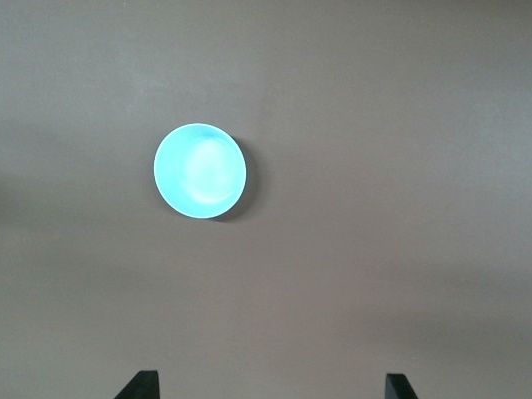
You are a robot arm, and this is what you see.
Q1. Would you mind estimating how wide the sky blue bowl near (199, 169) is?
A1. Around 4.7 in across.

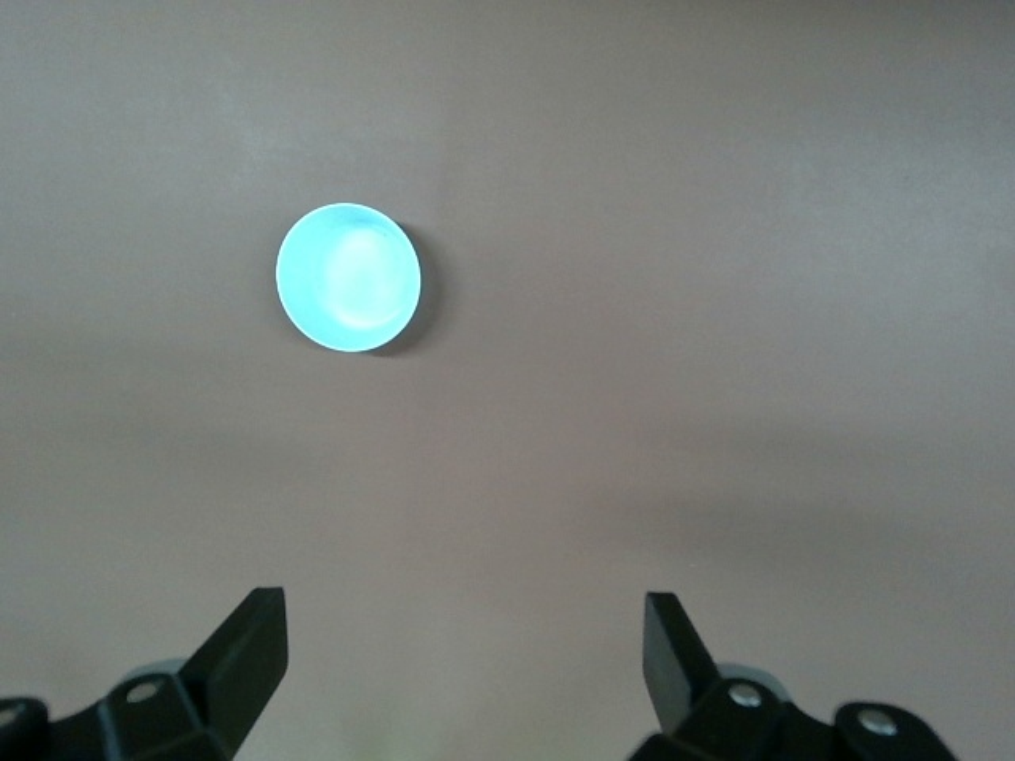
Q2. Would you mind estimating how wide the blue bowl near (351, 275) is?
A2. Around 4.7 in across.

